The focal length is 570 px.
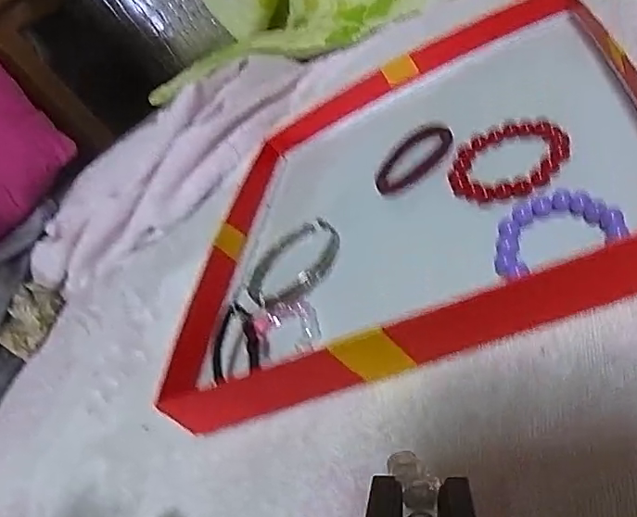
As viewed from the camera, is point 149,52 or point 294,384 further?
point 149,52

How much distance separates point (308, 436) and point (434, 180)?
15.2cm

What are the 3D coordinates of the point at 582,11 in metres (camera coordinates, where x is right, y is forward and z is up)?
(0.159, 0.313, 0.165)

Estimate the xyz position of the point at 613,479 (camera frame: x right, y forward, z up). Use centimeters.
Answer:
(8.5, 14.0, -6.3)

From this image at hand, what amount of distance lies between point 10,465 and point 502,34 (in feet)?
1.91

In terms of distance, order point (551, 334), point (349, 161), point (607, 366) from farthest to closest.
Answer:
point (349, 161) → point (551, 334) → point (607, 366)

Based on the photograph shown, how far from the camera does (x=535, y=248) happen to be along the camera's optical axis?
0.725 ft

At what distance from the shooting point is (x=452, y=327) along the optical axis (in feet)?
0.66

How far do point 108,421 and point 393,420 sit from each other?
10.35 inches

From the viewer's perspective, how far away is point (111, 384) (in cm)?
42.1

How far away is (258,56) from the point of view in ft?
2.36

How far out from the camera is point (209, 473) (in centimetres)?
26.9

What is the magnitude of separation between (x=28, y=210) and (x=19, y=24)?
393mm

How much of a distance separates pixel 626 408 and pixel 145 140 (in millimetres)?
670

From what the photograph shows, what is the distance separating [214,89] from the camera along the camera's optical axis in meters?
0.67

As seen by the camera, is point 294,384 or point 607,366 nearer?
point 607,366

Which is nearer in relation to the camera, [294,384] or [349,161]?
[294,384]

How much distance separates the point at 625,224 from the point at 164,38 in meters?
1.10

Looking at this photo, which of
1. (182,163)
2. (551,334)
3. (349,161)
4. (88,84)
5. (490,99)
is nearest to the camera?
(551,334)

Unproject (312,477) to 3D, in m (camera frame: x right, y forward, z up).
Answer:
(-0.004, 0.220, -0.089)

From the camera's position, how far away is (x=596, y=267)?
0.17 metres

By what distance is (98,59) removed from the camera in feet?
3.53

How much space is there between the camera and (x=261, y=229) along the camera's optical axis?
16.07 inches
